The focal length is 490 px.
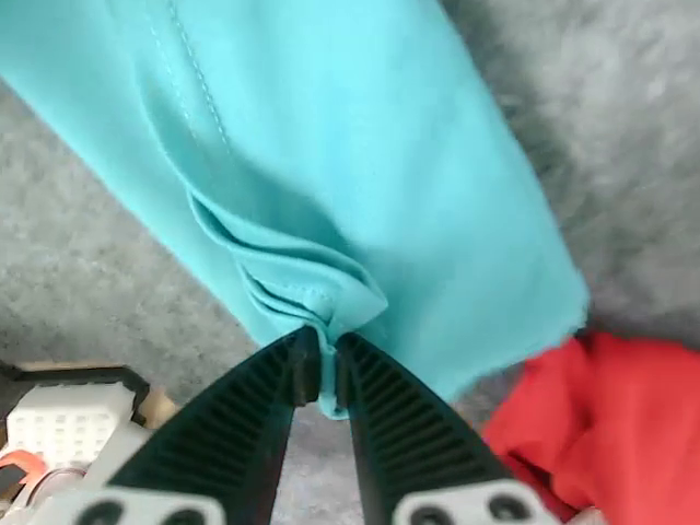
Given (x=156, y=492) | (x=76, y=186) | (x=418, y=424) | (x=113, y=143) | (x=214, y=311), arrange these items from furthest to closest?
(x=214, y=311), (x=76, y=186), (x=113, y=143), (x=418, y=424), (x=156, y=492)

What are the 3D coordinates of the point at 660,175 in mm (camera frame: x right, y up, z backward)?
(94, 27, -155)

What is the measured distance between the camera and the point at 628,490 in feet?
0.500

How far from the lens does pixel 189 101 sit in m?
0.145

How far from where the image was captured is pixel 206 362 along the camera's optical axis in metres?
0.220

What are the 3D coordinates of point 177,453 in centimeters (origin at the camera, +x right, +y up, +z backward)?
(-3.1, -3.2, -8.4)

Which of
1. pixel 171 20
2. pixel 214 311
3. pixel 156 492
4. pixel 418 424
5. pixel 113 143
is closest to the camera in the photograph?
pixel 156 492

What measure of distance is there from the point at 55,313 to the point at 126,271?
45 millimetres

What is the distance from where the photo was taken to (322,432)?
23.6 cm

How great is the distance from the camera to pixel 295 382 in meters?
0.116

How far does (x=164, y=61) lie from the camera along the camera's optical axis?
14.1cm

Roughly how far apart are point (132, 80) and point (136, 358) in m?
0.129

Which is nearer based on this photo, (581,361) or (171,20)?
(171,20)

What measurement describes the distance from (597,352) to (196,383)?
169 mm

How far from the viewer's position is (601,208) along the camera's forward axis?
0.162 m

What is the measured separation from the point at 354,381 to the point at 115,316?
0.471 ft

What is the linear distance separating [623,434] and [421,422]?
0.092 meters

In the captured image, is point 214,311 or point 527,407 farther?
point 214,311

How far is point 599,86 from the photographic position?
14.4cm

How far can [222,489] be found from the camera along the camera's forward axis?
8.0 cm

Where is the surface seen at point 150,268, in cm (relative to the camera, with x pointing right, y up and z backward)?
(-8.3, -0.2, -19.6)

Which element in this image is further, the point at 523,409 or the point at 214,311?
the point at 214,311
